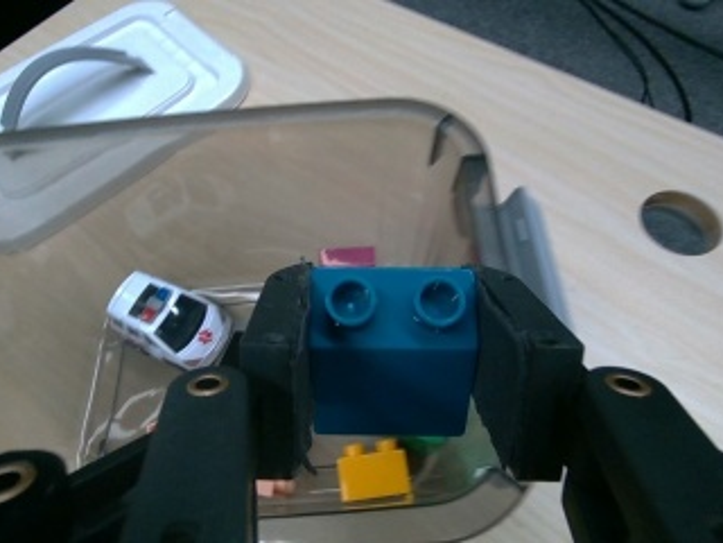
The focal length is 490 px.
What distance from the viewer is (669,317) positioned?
292 mm

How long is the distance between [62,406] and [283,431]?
270mm

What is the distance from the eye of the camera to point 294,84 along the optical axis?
0.394 m

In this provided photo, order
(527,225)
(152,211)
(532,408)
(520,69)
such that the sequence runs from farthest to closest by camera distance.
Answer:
(520,69), (152,211), (527,225), (532,408)

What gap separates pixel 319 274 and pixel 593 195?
29.3cm

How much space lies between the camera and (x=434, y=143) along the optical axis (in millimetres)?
205

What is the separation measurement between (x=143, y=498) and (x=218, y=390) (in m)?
0.020

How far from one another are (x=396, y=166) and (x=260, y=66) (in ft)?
0.783

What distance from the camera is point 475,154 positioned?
0.191 metres

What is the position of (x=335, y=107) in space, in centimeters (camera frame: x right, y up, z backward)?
(-1.1, 6.9, -20.6)

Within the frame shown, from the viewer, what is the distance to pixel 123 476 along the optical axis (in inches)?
2.47

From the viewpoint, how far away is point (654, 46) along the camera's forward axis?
1.294 metres

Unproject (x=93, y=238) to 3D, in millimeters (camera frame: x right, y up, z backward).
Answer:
(-155, 19, -278)

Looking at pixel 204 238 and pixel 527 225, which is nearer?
pixel 527 225

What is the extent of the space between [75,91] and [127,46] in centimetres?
6.2

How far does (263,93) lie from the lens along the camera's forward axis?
39.2cm

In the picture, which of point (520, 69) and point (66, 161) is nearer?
point (66, 161)

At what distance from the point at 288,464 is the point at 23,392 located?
0.287 m

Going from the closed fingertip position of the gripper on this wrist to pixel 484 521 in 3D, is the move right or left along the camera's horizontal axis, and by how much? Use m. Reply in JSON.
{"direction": "right", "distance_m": 0.028}

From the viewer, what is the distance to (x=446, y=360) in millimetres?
90

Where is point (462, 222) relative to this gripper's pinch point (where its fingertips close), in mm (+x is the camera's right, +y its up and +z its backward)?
(35, 26, -86)

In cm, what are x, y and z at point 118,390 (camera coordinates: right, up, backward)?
(-14.3, -7.0, -28.4)

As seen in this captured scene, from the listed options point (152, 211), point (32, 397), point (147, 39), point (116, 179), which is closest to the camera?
point (116, 179)

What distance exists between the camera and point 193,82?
392 millimetres

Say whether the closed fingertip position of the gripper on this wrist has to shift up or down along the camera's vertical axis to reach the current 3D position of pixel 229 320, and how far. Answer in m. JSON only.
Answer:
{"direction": "down", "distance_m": 0.023}

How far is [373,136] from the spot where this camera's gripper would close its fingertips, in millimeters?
121

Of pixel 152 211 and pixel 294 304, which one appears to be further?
pixel 152 211
